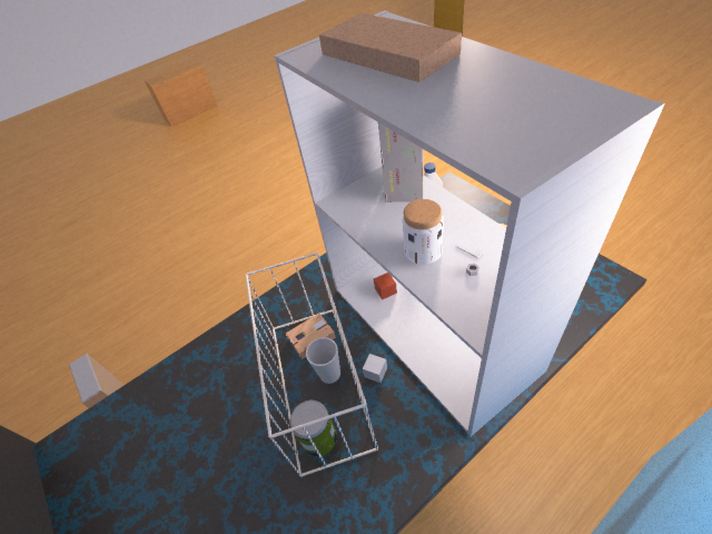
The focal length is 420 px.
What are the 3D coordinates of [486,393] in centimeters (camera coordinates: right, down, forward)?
(22.2, 21.5, 72.1)

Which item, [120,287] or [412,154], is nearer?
[412,154]

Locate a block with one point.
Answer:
[375,368]

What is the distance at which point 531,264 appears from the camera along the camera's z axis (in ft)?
1.632

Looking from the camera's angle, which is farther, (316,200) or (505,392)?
(316,200)

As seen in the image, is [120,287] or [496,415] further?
[120,287]

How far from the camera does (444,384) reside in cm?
91.4

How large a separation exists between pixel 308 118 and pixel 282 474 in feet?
2.263

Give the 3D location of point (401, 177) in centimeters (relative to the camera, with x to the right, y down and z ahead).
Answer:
(8.7, -17.3, 81.7)

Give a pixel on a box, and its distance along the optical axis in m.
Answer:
(309, 333), 1.022 m

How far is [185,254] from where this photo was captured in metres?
2.343

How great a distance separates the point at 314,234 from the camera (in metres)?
2.316

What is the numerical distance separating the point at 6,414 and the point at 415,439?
1911 mm

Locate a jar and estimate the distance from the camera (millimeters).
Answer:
[423, 231], 684 millimeters

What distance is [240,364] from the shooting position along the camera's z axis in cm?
102.2

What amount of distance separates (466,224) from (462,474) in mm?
1026

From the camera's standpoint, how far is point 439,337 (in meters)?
0.990

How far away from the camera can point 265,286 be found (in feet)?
6.930

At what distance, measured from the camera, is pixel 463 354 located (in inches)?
37.58

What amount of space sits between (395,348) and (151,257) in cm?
186.0
